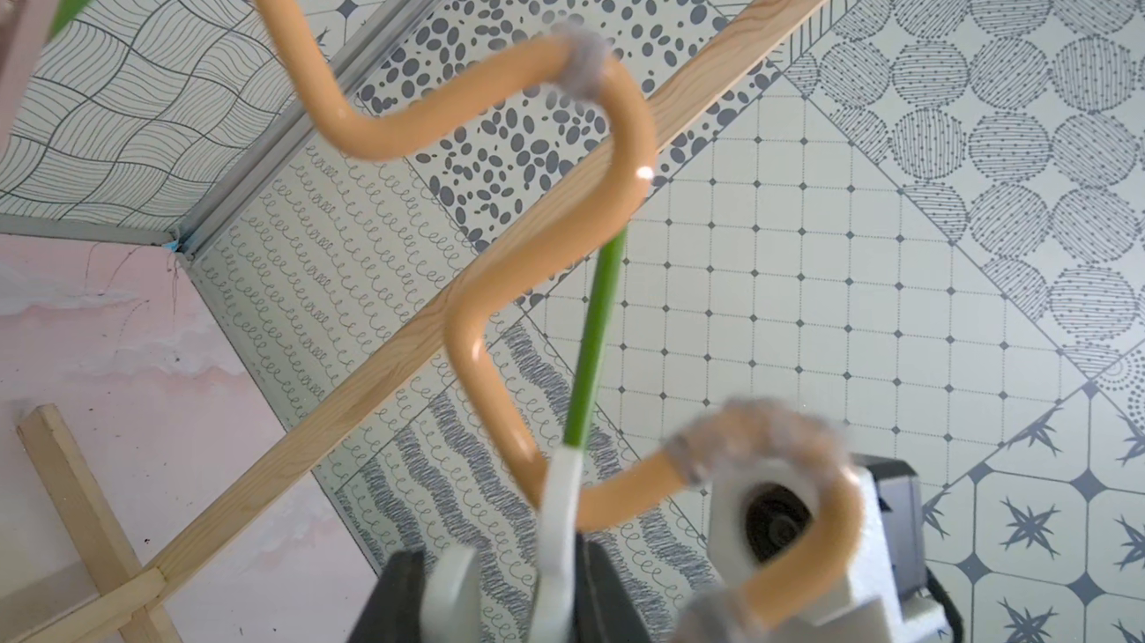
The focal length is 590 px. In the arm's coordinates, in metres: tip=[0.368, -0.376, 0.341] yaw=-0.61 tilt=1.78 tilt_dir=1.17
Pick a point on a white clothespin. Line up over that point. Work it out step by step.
White clothespin: at (553, 556)
Going straight down, the gripper lands at: (495, 582)
Offset right in the image ≈ -0.002 m
Offset up in the image ≈ -0.010 m, after correcting for the viewing angle (in raw pixels, the point is above the landing spot)
Image right, in the arm's axes = (cos(yaw), sin(yaw)) = (cos(-0.61), sin(-0.61)) = (0.820, -0.573)
Image up, in the arm's axes = (-sin(yaw), cos(yaw)) = (0.573, 0.820)
Move = offset right × image right + offset up × image up = -0.002 × (0.820, -0.573) + (-0.010) × (0.573, 0.820) = (-0.007, -0.007) m
New position = tip + move = (0.368, -0.376) + (-0.007, -0.007) = (0.361, -0.383) m
Distance to move = √((-0.007)² + (-0.007)²) = 0.010 m
Lined up before moving (within 0.02 m)? 0.010 < 0.02, so yes
